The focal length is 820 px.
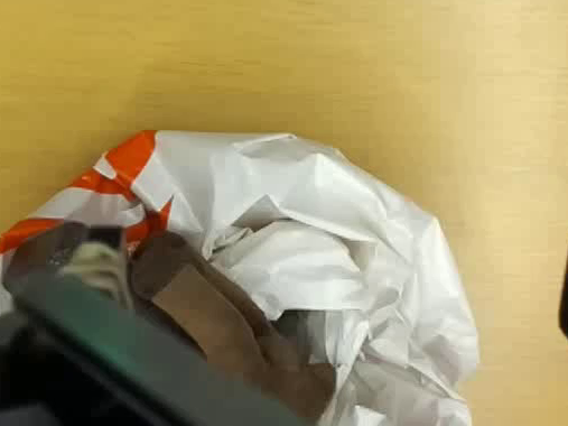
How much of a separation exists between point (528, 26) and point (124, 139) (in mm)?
245

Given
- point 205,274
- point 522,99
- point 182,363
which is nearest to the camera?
point 182,363

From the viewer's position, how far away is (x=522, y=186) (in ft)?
1.715

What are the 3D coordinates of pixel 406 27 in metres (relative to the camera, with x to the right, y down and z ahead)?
(0.070, -0.108, 0.481)

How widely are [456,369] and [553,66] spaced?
7.36 inches

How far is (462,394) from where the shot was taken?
562 millimetres

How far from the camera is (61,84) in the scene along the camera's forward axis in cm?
45.5

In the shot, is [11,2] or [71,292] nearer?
[71,292]

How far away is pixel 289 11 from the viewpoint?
466mm

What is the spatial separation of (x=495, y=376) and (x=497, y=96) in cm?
18.4

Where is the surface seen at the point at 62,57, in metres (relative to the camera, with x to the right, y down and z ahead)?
(-0.126, -0.088, 0.451)

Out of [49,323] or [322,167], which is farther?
[322,167]

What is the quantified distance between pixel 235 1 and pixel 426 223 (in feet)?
0.532

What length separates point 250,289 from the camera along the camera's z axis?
1.430 feet

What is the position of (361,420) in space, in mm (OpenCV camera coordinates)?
(37, 101, 421)

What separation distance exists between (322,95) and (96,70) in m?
0.132

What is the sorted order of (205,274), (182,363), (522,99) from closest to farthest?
1. (182,363)
2. (205,274)
3. (522,99)

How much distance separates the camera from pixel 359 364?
1.473 ft

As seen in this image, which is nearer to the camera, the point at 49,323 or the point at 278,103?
the point at 49,323

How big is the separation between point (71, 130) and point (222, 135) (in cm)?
9.7

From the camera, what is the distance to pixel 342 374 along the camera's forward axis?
0.430m

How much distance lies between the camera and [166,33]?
45.7 cm

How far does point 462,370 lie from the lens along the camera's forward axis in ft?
1.637
